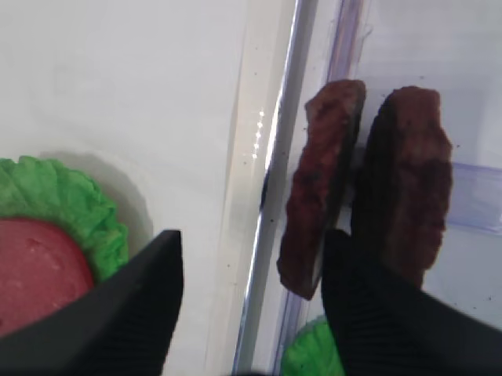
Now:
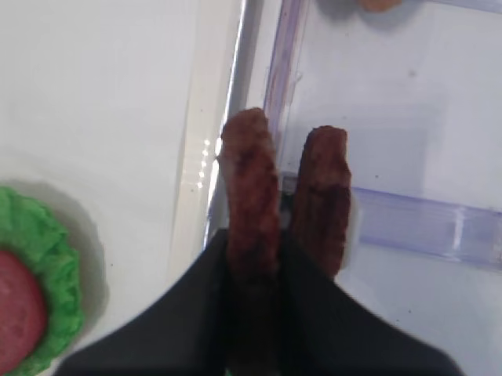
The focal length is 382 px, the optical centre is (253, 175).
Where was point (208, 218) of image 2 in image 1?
[263, 190]
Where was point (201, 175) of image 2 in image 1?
[256, 146]
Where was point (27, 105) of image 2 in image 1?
[71, 72]
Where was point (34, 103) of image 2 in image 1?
[78, 69]
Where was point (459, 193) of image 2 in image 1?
out of view
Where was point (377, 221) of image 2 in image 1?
[459, 200]
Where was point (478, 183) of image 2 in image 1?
out of view
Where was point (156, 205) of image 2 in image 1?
[206, 180]
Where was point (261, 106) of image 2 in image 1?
[323, 65]
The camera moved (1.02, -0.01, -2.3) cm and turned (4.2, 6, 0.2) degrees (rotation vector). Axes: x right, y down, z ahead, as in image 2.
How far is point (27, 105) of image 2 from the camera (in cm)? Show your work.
Same point in image 1: (71, 72)
Lens distortion: small
Corrected for the turn = (71, 72) rotated by (-4.2, -6, -0.2) degrees = (23, 97)
Disparity in y = 97 - 105 = -8 px, too small to triangulate
Depth by eye ≈ 23.4 cm
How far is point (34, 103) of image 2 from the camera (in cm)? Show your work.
Same point in image 1: (78, 69)
Lens distortion: small
Corrected for the turn = (78, 69) rotated by (-4.2, -6, -0.2) degrees = (30, 94)
Disparity in y = 94 - 103 = -9 px, too small to triangulate
Depth by eye ≈ 23.3 cm
